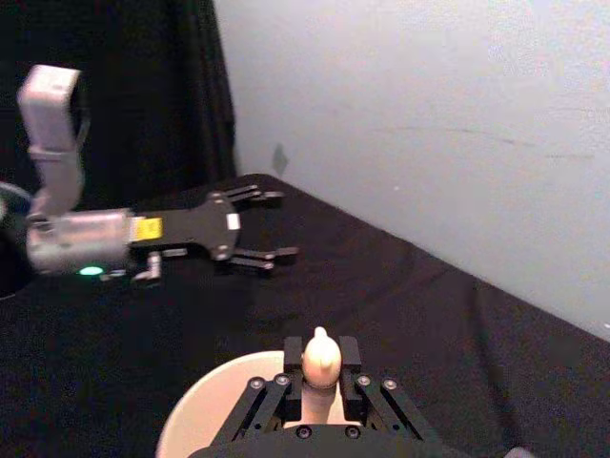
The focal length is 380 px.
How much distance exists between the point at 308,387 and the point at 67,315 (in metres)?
0.410

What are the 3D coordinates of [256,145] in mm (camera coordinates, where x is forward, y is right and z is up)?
(889, -109, 199)

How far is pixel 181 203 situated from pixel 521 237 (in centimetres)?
59.4

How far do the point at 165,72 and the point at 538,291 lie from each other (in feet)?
2.814

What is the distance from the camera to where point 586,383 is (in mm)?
329

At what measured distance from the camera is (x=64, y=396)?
1.108 feet

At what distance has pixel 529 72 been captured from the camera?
1.186ft

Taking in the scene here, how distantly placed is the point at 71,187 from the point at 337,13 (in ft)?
1.477

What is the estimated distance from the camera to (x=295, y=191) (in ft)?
2.534

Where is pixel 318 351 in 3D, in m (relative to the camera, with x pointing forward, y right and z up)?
(0.144, 0.006, -0.047)

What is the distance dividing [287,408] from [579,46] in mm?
383

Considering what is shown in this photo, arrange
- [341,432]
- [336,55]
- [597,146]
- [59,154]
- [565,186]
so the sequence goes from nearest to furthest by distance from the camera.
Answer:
[341,432]
[59,154]
[597,146]
[565,186]
[336,55]

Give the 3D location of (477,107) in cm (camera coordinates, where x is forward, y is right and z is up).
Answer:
(41.5, 19.5, 13.6)

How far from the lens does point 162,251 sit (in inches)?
13.24

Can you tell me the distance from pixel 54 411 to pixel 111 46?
0.751 m

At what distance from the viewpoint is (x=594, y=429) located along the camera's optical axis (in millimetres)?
293

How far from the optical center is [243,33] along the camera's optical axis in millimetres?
781

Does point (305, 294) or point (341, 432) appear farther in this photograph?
point (305, 294)

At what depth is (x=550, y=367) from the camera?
1.133ft

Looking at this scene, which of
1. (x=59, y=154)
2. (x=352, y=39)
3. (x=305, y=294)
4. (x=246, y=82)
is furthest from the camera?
(x=246, y=82)

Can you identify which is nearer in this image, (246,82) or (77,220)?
(77,220)

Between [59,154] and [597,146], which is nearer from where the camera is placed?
[59,154]

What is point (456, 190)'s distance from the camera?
47.2cm
